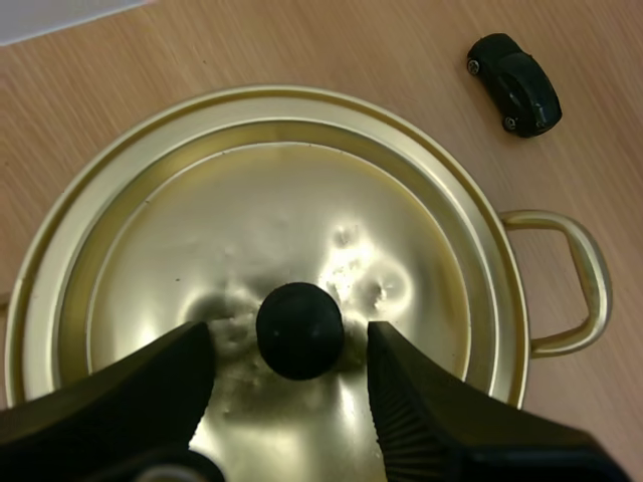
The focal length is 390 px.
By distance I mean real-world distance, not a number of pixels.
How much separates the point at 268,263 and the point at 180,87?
0.100 meters

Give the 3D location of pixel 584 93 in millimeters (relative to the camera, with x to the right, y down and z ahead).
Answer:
(144, -83, 218)

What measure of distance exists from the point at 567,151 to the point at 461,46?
0.081 metres

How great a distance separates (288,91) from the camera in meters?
0.130

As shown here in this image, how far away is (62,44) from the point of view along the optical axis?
6.59 inches

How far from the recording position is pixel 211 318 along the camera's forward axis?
0.437 ft

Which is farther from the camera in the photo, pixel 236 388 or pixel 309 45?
pixel 309 45

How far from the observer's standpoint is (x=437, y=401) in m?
0.072

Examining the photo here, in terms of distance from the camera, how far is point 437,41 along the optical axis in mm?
204

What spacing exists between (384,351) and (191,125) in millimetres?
92

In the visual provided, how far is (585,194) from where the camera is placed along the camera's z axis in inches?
8.40

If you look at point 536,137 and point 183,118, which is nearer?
point 183,118

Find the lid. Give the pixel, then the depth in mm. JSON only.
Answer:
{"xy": [251, 221], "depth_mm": 137}

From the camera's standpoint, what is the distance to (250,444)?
0.128m

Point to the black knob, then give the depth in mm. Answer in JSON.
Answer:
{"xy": [299, 329], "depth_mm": 118}

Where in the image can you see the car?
(514, 83)

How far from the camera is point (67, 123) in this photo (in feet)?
0.547

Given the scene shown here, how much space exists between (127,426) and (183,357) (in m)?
0.028

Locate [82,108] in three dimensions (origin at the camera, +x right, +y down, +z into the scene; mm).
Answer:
(-107, -57, 168)

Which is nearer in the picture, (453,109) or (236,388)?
(236,388)
